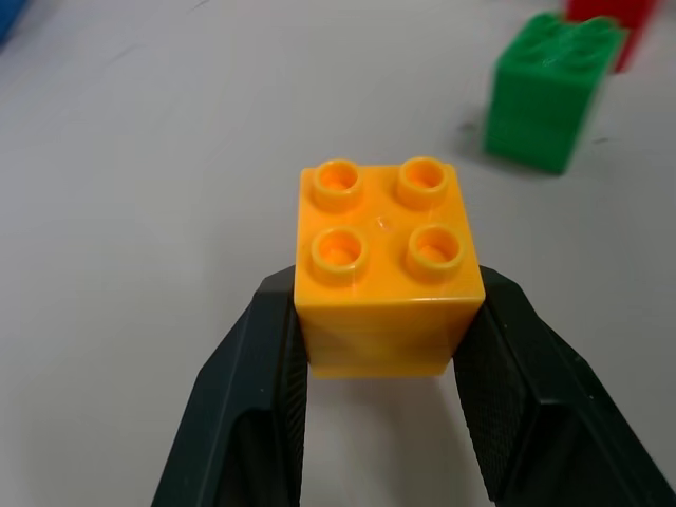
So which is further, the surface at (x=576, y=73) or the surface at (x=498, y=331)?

The surface at (x=576, y=73).

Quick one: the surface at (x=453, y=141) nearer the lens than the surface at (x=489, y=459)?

No.

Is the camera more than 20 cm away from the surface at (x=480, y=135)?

No.

